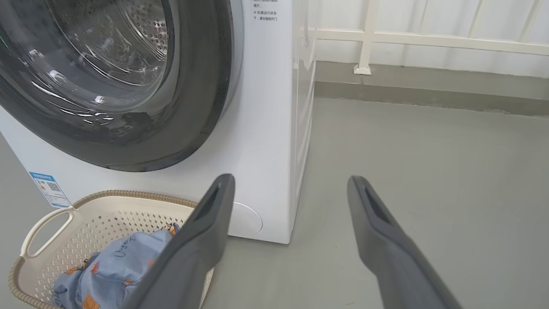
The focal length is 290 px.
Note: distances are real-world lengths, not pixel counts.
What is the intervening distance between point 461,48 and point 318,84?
52.6 centimetres

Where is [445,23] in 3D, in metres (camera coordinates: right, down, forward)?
(0.616, -0.472, 0.986)

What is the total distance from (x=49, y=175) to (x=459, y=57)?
138.5 cm

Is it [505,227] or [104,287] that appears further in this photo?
[505,227]

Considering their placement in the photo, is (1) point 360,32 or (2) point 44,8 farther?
(1) point 360,32

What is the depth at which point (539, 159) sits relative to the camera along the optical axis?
793 mm

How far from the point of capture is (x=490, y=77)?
1095 mm

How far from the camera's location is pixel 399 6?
38.66 inches

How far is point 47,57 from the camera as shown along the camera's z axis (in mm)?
444

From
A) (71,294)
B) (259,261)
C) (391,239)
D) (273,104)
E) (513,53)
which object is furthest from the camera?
(513,53)

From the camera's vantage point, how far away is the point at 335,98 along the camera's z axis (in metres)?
1.106

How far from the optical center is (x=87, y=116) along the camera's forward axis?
44.3 cm

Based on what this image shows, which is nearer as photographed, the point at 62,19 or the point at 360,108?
the point at 62,19

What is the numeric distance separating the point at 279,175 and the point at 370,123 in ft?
2.015

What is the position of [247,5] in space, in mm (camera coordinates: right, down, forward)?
(-32, -172, 322)

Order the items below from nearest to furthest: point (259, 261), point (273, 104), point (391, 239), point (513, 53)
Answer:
1. point (391, 239)
2. point (273, 104)
3. point (259, 261)
4. point (513, 53)

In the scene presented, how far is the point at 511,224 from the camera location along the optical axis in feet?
2.025

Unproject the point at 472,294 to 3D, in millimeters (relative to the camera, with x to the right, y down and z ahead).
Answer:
(347, 246, 505)

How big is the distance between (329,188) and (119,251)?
463mm

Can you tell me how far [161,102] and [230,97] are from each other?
0.102m

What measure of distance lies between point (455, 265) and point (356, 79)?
0.728 metres

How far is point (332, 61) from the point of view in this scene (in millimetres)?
1169

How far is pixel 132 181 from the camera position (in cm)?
55.1
